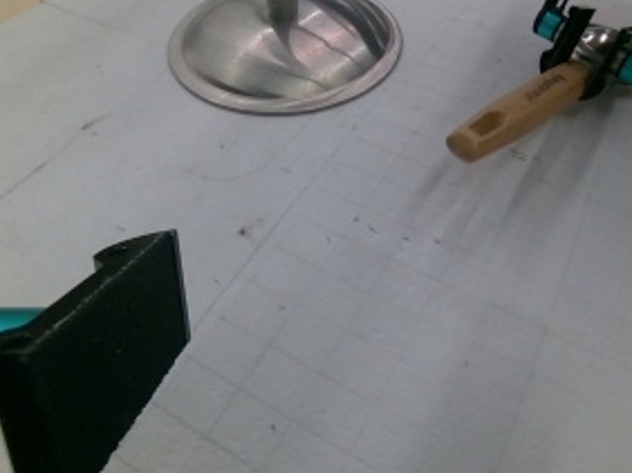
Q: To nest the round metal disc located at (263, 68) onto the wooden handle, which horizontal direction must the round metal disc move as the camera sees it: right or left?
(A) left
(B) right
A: (B) right
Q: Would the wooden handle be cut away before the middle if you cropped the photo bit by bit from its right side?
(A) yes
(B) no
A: (A) yes
